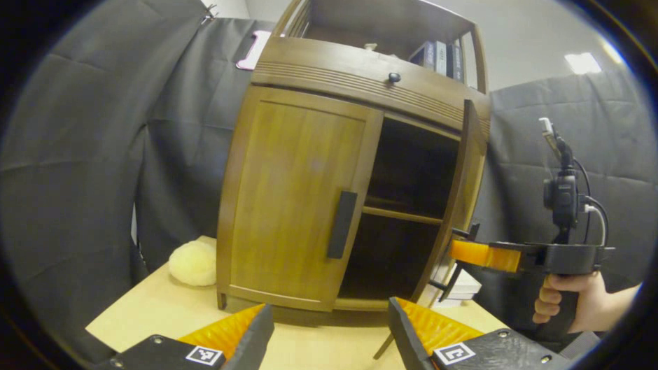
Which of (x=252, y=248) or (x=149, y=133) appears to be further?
(x=149, y=133)

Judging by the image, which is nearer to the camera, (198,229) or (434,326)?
(434,326)

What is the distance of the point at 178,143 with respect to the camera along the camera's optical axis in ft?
2.872

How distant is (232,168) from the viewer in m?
0.406

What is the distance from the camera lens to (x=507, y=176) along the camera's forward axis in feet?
2.447

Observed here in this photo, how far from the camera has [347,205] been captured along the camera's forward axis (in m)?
0.422

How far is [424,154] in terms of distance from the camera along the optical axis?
0.785 meters

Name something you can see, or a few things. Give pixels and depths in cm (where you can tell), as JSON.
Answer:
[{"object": "pale table", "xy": [315, 365]}, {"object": "shoe cabinet", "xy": [350, 170], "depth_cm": 43.2}, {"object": "shelf", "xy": [402, 215]}]

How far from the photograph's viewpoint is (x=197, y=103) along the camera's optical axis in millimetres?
891

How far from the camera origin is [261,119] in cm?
40.4

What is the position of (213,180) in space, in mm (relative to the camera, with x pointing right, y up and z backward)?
(-535, 26, -938)

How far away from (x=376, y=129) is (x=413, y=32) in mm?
731

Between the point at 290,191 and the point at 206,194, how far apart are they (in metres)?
0.719

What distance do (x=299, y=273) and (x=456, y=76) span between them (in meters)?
0.796

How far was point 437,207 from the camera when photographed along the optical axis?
62.8cm

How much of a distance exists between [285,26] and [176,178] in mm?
868

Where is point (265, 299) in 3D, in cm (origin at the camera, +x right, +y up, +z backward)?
(-14.5, -29.6, -43.5)

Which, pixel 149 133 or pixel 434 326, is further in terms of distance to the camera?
pixel 149 133
